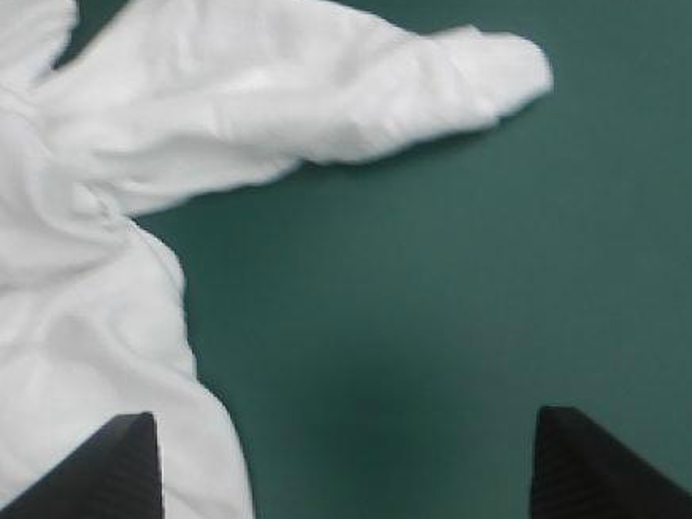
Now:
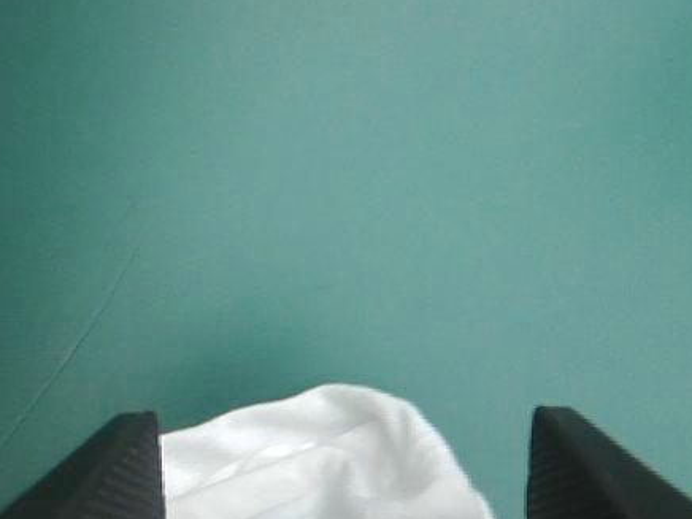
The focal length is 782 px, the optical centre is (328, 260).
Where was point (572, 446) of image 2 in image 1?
on the gripper
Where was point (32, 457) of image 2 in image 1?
[625, 383]
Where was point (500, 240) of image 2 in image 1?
out of view
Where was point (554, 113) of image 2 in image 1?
out of view
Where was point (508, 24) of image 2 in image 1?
out of view
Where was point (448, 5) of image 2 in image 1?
out of view
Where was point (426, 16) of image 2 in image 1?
out of view
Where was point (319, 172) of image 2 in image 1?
out of view
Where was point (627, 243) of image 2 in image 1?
out of view
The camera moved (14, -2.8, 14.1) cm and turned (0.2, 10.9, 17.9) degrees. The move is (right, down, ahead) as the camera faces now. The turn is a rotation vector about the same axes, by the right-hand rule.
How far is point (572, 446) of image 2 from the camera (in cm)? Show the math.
In image 1: it moves with the camera, so can't triangulate
Depth by eye ~ 10.2 cm
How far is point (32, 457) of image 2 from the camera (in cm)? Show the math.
In image 1: (625, 383)
Lens distortion: small
With the camera's turn undone = (625, 383) rotated by (-0.2, -10.9, -17.9) degrees = (489, 309)
Shift in x = 489 - 32 = 457 px
Pixels from centre = 489 - 328 = 161 px
Depth = (focal length * move right - pixels from centre * move ahead) / shift = (782 * 14 - 161 * 14.1) / 457 = (10948 - 2270.1) / 457 = 8677.9 / 457 = 19.0 cm
